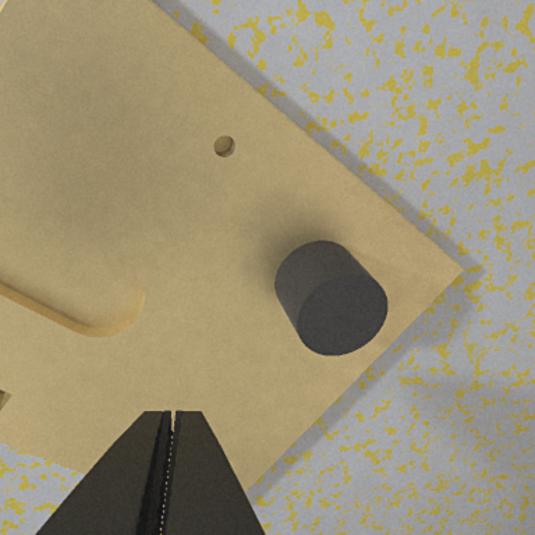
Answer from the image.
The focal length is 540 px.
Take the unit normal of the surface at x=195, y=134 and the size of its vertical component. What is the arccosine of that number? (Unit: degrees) 0
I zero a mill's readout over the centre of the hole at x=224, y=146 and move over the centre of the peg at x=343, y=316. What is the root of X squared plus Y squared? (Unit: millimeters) 47
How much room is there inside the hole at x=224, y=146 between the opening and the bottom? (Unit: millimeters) 5
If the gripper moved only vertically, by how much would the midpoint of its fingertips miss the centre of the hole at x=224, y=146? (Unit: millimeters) 45
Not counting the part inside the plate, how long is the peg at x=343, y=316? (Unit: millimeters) 20
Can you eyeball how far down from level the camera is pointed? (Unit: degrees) 58
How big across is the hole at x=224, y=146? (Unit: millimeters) 5
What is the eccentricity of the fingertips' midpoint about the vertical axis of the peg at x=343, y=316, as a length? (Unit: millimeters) 46
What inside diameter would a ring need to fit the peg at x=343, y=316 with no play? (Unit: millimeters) 24
